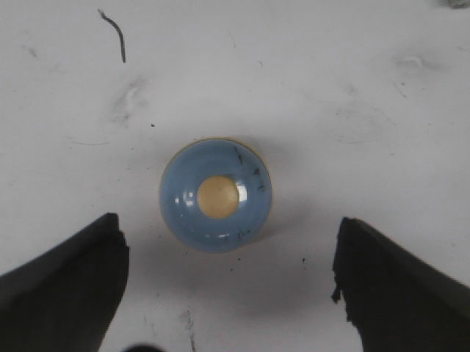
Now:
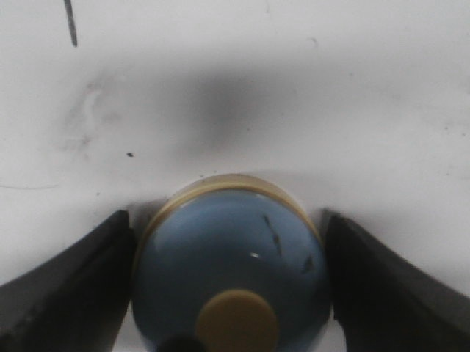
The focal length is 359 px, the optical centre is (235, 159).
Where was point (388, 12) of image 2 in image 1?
[302, 48]
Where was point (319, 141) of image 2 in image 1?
[264, 120]
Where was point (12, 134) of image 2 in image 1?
[83, 112]
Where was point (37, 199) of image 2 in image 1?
[96, 150]
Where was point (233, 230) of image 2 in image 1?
[212, 151]
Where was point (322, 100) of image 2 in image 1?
[265, 96]
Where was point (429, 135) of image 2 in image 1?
[328, 118]
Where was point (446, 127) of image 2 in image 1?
[337, 114]
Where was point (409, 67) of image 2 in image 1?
[315, 79]
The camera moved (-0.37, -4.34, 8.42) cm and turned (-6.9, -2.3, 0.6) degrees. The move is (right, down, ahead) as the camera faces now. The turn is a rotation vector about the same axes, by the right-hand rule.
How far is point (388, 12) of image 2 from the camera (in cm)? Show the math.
Same point in image 1: (302, 48)
Lens distortion: small
Without the rotation = (302, 48) rotated by (6.9, 2.3, -0.6) degrees = (319, -3)
Shift in x = 319 − 388 = -69 px
Pixels from centre = 319 − 235 = 84 px
Depth = (focal length × move right − pixels from centre × move ahead) / shift = (359 × (-0.37) − 84 × 8.42) / (-69) = (-132.83 − 707.28) / (-69) = -840.11 / (-69) = 12.2 cm
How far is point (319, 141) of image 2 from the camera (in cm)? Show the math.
Same point in image 1: (264, 120)
Lens distortion: small
Without the rotation = (264, 120) rotated by (6.9, 2.3, -0.6) degrees = (279, 75)
Shift in y = 75 − 141 = -66 px
Pixels from centre = 75 − 159 = -84 px
Depth = (focal length × move down − pixels from centre × move ahead) / shift = (359 × (-4.34) − (-84) × 8.42) / (-66) = (-1558.06 − (-707.28)) / (-66) = -850.78 / (-66) = 12.9 cm
